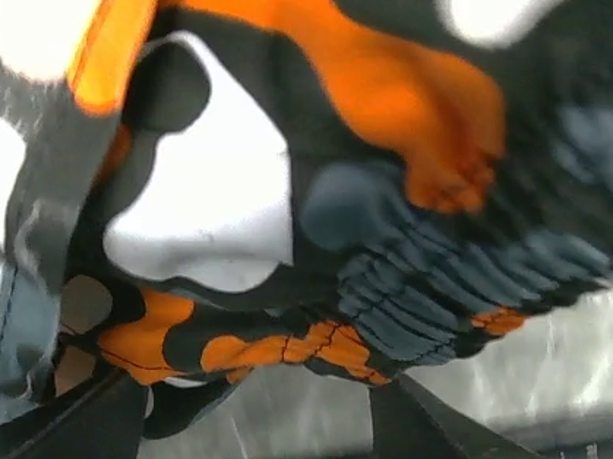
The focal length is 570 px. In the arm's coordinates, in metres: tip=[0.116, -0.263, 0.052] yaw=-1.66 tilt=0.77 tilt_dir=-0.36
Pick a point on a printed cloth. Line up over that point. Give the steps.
Printed cloth: pixel (372, 157)
Where the gripper would land: (231, 337)
Error right in the picture ~ 0.000 m
Error up in the picture ~ 0.047 m
Picture right, in the arm's axes = (cos(yaw), sin(yaw)) = (cos(-1.66), sin(-1.66)) = (-0.089, -0.996)
Picture up, in the arm's axes = (-sin(yaw), cos(yaw)) = (0.996, -0.089)
Move = error right * picture right + error up * picture up = 0.000 * (-0.089, -0.996) + 0.047 * (0.996, -0.089) = (0.047, -0.004) m
New position = tip + move = (0.116, -0.263) + (0.047, -0.004) = (0.163, -0.267) m
Length of the move = sqrt(0.047**2 + (-0.004)**2) = 0.047 m
Already lined up (within 0.02 m)? 0.047 >= 0.02, so no
